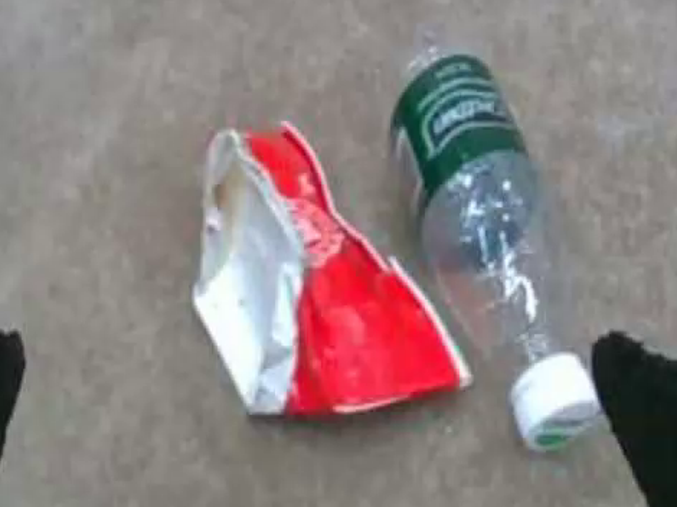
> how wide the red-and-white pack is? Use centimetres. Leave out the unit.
8.5
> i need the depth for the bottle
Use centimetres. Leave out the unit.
31.7
